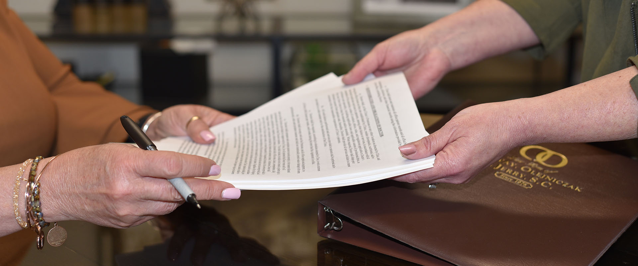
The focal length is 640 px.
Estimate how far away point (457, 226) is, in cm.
54.9
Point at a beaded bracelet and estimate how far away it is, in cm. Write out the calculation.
Location: (37, 210)
Edges: (33, 161), (51, 245)
Apparent span = √((51 − 33)² + (245 − 161)²) = 86 px
Physical span ≈ 7.5 cm
Depth = focal length × physical span / apparent span = 640 × 7.5 / 86 = 55.8 cm
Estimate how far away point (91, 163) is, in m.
0.538
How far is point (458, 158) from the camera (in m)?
0.572
